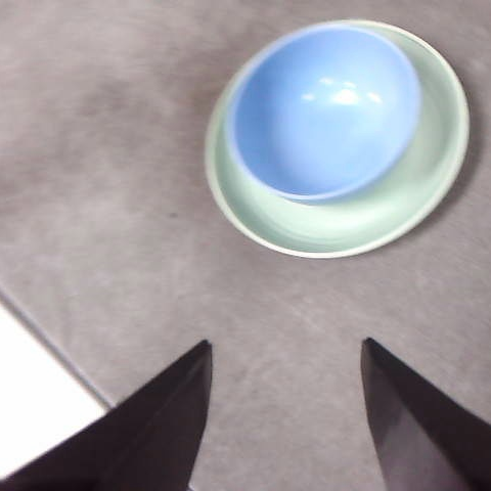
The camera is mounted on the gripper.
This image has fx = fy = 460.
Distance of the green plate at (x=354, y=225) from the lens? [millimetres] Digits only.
347

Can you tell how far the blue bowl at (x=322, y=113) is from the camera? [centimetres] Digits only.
38.3

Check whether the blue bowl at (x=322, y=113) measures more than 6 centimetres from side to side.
Yes.

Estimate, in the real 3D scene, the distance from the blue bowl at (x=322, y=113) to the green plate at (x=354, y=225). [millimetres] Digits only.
104

